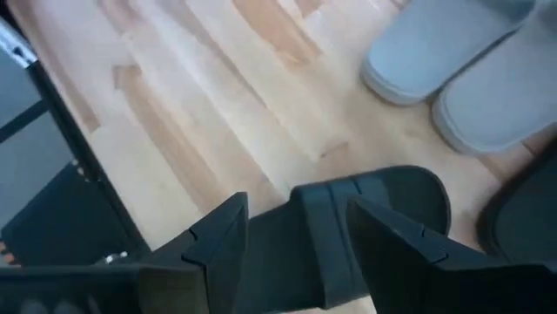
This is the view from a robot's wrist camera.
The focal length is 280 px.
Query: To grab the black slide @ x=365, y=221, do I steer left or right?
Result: Looks like right.
